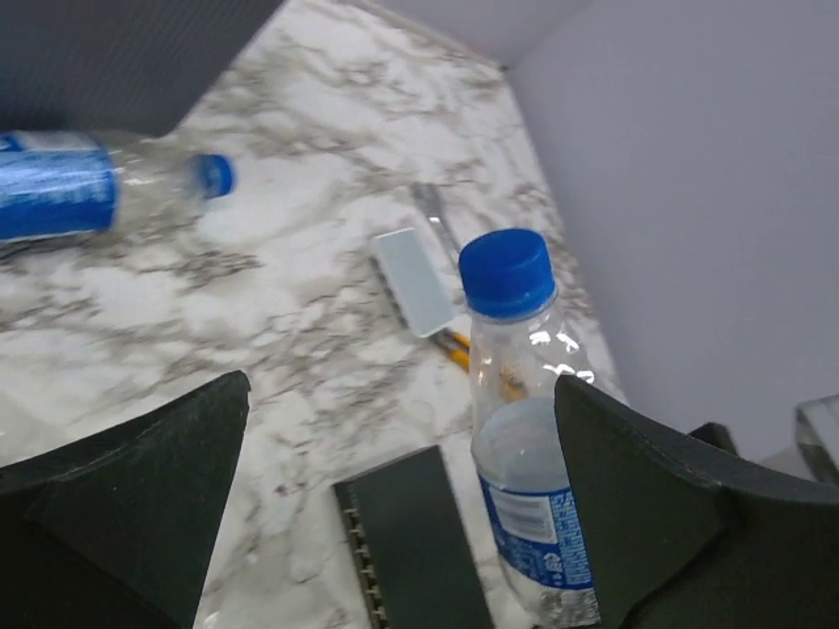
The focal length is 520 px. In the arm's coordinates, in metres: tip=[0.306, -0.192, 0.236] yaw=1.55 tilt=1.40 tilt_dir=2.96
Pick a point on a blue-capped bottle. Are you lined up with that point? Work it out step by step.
Blue-capped bottle: pixel (68, 184)
Going straight down, the gripper lands at: (149, 480)
Gap right in the picture: about -0.088 m
Gap up in the picture: about 0.134 m
Picture right, in the arm's axes = (cos(yaw), sin(yaw)) = (cos(1.55), sin(1.55)) = (0.021, 1.000)
Picture up, in the arm's axes = (-sin(yaw), cos(yaw)) = (-1.000, 0.021)
Move = gap right * picture right + gap up * picture up = -0.088 * (0.021, 1.000) + 0.134 * (-1.000, 0.021) = (-0.136, -0.085) m
Goal = tip + move = (0.306, -0.192) + (-0.136, -0.085) = (0.170, -0.277) m
Distance to move = sqrt((-0.136)^2 + (-0.085)^2) = 0.160 m
Lined up (within 0.02 m)? 0.160 >= 0.02, so no
